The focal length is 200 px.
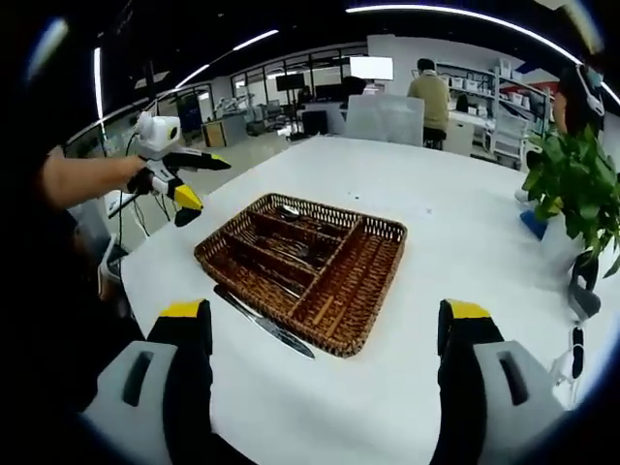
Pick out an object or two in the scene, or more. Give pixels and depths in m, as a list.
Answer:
- table (232,363): 0.218 m

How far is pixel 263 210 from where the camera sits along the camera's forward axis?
51.0 cm

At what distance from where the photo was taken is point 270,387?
0.19 metres

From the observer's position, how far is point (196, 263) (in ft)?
1.30

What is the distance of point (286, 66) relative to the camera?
4800 mm

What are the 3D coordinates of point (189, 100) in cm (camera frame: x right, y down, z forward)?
(-412.4, -366.0, 473.6)

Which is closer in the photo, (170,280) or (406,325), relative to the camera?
(406,325)

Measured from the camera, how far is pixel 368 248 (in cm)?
38.7

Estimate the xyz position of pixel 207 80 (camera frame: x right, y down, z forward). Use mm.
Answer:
(-3650, -4401, 4853)

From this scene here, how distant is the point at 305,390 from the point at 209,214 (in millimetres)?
543

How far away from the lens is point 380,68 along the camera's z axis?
238.9 cm

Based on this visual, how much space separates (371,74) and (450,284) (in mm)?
3189

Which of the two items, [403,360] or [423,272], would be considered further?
[423,272]

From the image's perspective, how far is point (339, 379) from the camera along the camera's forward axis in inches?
7.84

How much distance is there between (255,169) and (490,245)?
2.842 feet

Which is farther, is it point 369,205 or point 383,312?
point 369,205

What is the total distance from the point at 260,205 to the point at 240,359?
14.27 inches

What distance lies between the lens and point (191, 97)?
473.6 cm
